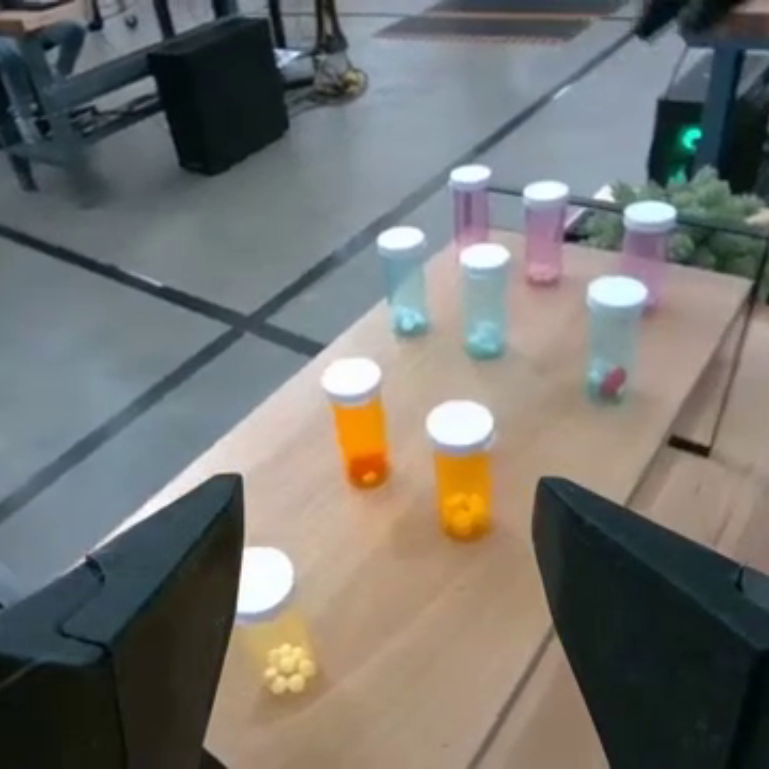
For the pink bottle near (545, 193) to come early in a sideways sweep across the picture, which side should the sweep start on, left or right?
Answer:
Right.
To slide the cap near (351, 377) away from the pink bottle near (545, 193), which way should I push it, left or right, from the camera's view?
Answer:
Left.
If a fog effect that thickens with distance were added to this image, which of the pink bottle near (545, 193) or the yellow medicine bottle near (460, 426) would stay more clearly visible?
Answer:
The yellow medicine bottle.
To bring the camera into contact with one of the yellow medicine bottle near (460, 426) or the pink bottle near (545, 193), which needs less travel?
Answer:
The yellow medicine bottle.
